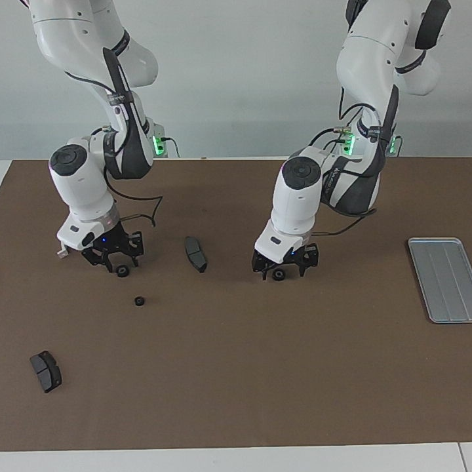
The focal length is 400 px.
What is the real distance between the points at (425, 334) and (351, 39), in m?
0.649
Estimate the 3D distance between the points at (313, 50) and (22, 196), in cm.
120.2
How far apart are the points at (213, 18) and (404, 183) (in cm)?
95.4
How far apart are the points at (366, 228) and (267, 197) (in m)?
0.290
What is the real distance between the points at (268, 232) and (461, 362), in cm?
52.1
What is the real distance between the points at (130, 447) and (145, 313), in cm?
28.2
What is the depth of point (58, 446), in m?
0.774
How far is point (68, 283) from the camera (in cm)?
97.8
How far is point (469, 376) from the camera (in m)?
0.866
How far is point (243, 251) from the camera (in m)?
1.045
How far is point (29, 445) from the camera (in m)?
0.774
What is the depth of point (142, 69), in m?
1.095
